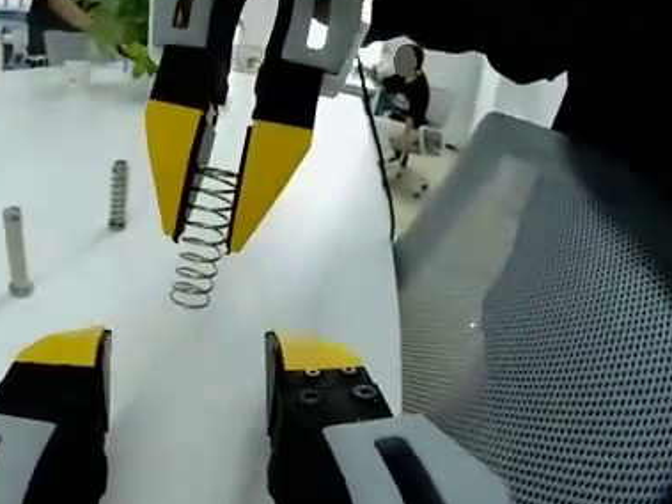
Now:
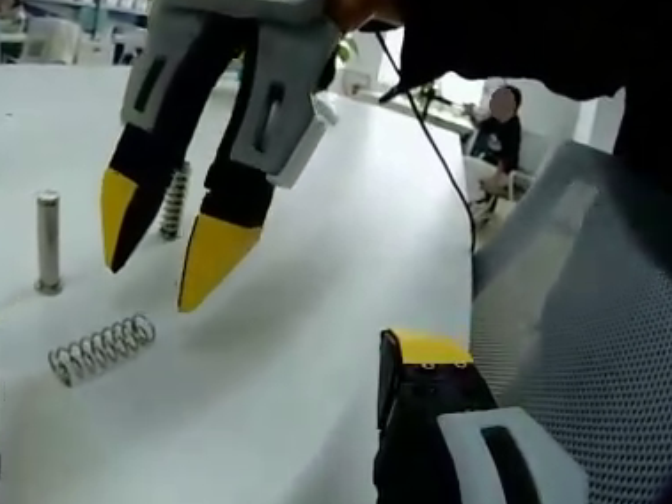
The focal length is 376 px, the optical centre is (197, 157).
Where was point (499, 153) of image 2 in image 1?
[407, 111]
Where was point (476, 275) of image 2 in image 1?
[399, 270]
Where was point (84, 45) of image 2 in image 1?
out of view
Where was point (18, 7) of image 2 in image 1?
out of view
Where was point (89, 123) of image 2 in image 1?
out of view
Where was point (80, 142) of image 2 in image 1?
out of view
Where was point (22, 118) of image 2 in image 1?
out of view
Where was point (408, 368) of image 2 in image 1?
on the gripper
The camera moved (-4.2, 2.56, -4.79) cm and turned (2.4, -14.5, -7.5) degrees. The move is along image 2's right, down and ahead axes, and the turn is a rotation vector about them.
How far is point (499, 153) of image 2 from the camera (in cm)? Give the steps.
Same point in image 1: (407, 111)
Lens distortion: too large to triangulate
Estimated depth ~ 240.4 cm
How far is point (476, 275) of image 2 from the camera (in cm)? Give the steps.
Same point in image 1: (399, 270)
Lens distortion: too large to triangulate
Estimated depth ~ 29.3 cm
